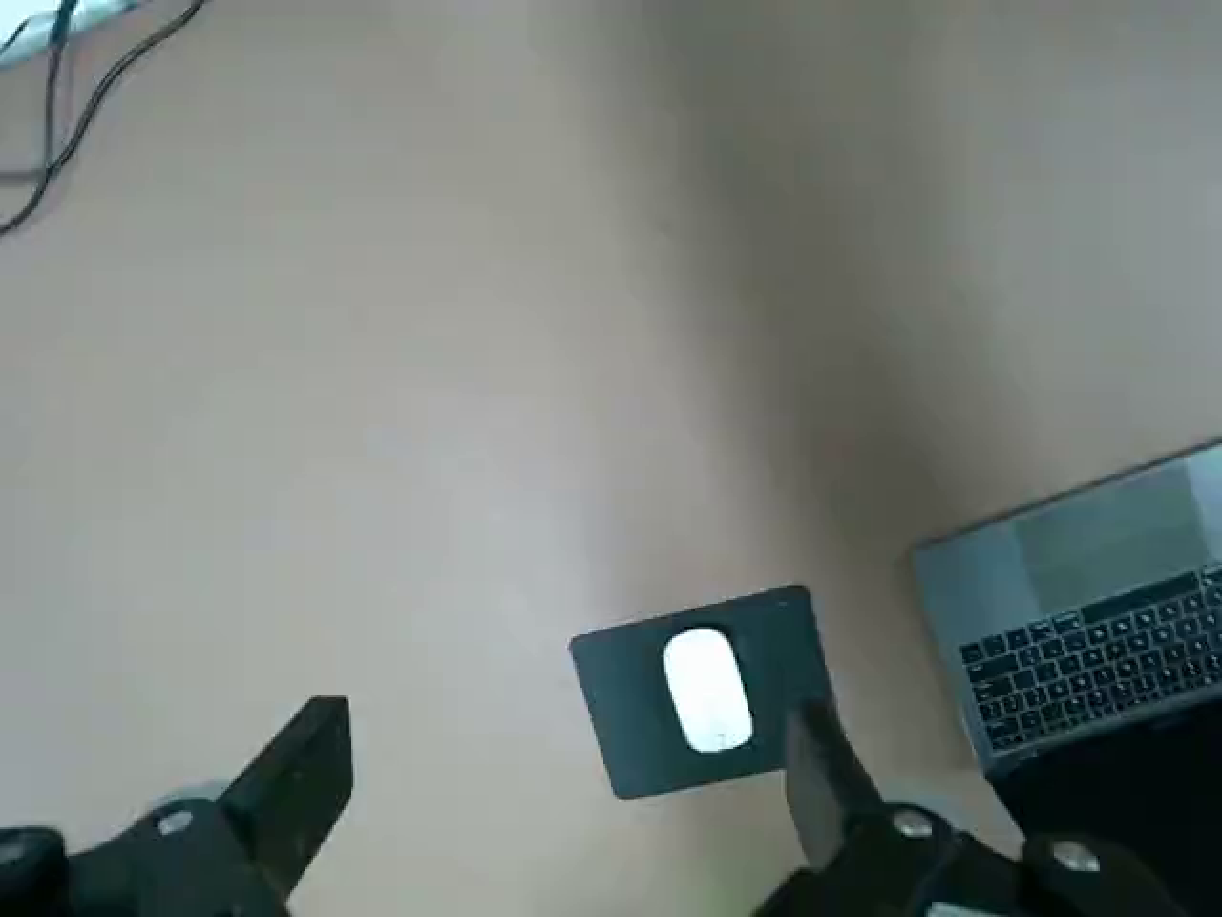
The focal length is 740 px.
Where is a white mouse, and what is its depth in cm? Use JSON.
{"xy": [707, 690], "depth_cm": 62.9}
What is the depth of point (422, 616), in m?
0.64
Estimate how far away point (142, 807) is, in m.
0.70
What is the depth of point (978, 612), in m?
0.60
